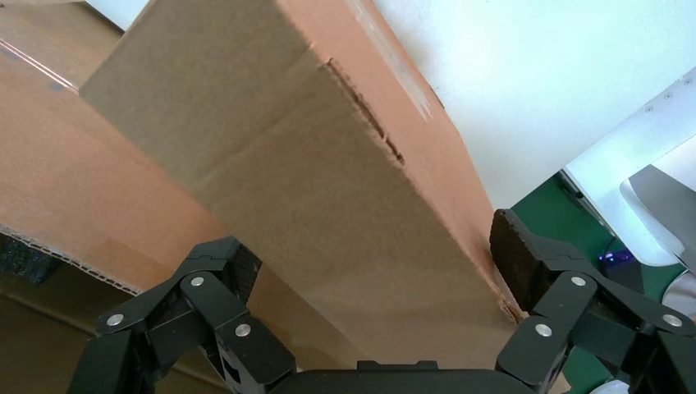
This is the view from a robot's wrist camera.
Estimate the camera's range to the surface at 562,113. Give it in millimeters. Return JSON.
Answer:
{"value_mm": 325}
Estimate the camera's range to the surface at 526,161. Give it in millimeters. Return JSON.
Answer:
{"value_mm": 351}
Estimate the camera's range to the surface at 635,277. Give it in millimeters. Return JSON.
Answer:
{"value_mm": 1224}
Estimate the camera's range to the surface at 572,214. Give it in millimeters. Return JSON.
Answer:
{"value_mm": 1153}
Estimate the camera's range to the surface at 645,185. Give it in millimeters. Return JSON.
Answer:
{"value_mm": 704}
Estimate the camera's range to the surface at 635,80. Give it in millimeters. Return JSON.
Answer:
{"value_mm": 313}
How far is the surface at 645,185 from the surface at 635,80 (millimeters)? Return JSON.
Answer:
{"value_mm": 523}
